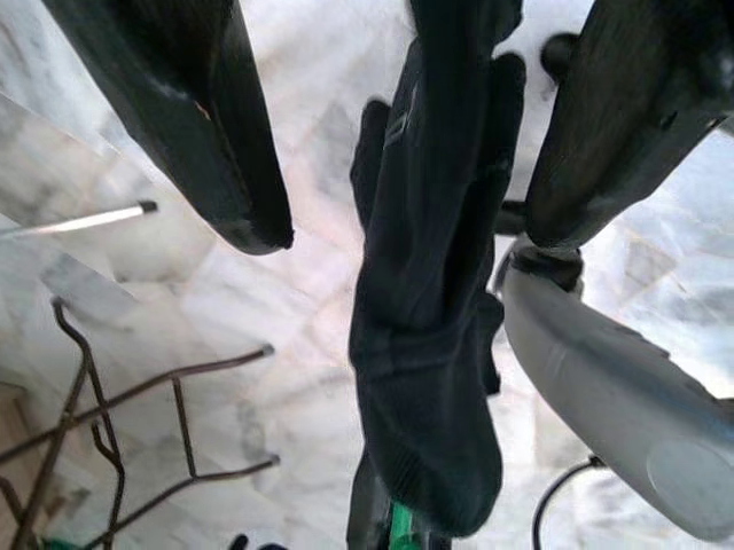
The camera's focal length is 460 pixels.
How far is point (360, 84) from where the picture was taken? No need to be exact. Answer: 83 cm
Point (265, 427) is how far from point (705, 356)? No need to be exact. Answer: 107 cm
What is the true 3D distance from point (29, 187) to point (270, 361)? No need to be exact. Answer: 68 cm
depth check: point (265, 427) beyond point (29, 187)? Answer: yes
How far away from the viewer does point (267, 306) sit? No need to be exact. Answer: 109 cm
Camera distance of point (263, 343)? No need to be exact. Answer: 114 cm
